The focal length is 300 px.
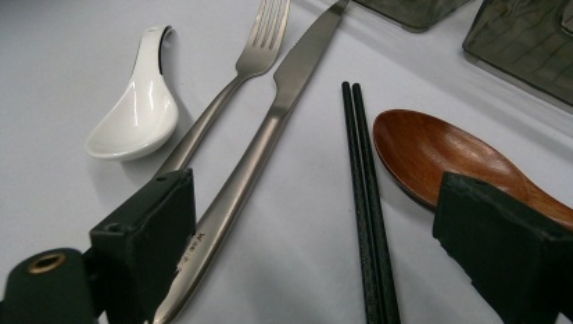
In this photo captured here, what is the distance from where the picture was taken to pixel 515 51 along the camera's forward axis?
0.155 meters

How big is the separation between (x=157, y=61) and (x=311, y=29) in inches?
3.85

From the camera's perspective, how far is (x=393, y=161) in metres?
0.127

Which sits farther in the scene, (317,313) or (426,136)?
(426,136)

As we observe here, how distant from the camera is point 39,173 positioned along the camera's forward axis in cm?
15.0

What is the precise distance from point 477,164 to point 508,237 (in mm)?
68

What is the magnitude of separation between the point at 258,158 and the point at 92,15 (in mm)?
208

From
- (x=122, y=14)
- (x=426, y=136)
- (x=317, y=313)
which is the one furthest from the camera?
(x=122, y=14)

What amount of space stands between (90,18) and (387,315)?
28.6cm

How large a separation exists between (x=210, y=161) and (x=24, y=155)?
10.3 cm

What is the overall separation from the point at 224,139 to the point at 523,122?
0.489 ft

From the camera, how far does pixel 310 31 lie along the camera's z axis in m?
0.194

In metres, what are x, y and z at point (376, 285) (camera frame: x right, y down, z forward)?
(0.033, 0.045, 0.109)

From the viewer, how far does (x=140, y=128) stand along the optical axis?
0.475 ft

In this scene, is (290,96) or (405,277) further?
(290,96)

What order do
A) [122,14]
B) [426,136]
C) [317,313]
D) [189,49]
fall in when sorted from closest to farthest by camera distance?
[317,313]
[426,136]
[189,49]
[122,14]

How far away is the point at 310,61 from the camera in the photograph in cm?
17.8

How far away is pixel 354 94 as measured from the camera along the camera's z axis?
0.163m

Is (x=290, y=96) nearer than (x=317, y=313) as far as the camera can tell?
No

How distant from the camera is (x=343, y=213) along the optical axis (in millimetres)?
127

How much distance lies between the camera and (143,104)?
156 millimetres

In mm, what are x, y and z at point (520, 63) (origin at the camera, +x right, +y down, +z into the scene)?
(121, -51, 155)

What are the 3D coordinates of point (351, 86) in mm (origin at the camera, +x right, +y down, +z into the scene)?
(37, -43, 170)
